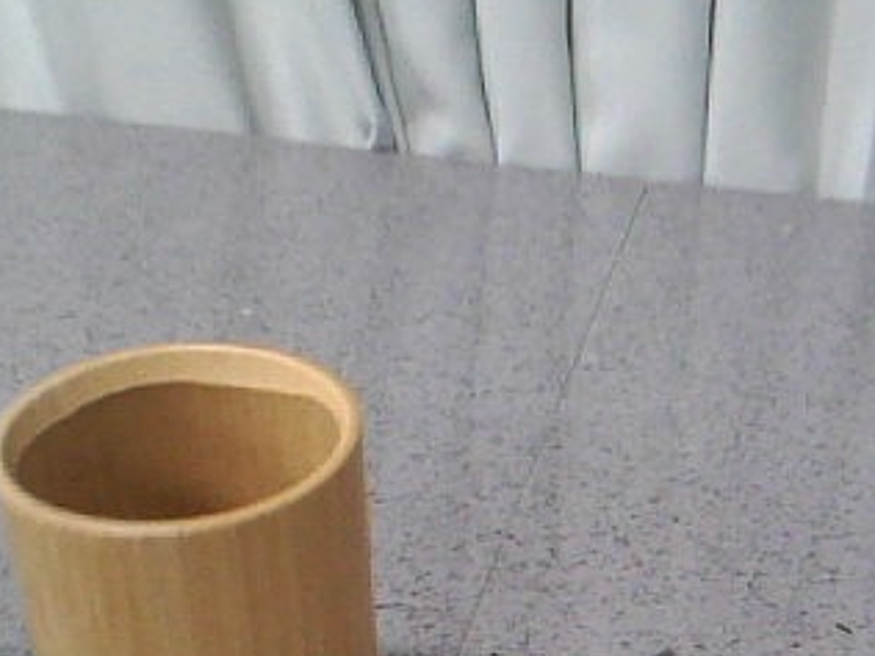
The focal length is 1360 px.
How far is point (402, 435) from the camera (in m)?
0.546
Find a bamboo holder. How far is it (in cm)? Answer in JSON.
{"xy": [178, 483], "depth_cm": 35.5}
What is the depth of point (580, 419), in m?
0.560
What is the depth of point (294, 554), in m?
0.297
